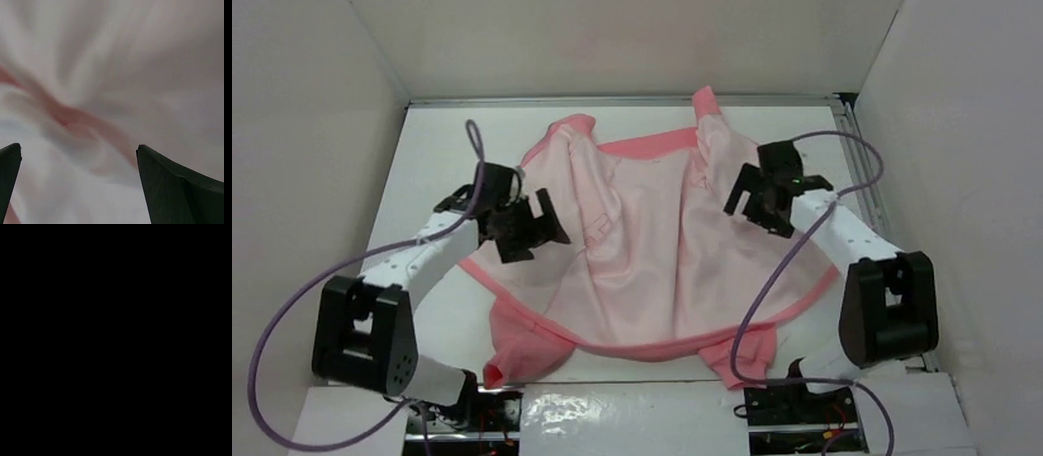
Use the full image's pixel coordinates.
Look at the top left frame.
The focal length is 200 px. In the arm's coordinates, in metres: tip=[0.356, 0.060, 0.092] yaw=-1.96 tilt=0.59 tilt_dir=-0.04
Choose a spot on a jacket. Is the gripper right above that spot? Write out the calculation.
Jacket: pixel (87, 77)
Going straight down, the gripper lands at: (97, 118)
Error right in the picture ≈ -0.011 m
Error up in the picture ≈ 0.043 m
Picture right, in the arm's axes = (cos(yaw), sin(yaw)) = (cos(-1.96), sin(-1.96)) = (-0.379, -0.925)
Picture up, in the arm's axes = (-sin(yaw), cos(yaw)) = (0.925, -0.379)
Move = error right × picture right + error up × picture up = -0.011 × (-0.379, -0.925) + 0.043 × (0.925, -0.379) = (0.044, -0.006) m
Target = tip + move = (0.356, 0.060) + (0.044, -0.006) = (0.400, 0.054) m
Distance to move = √(0.044² + (-0.006)²) = 0.044 m
Lined up (within 0.02 m)? 0.044 ≥ 0.02, so no
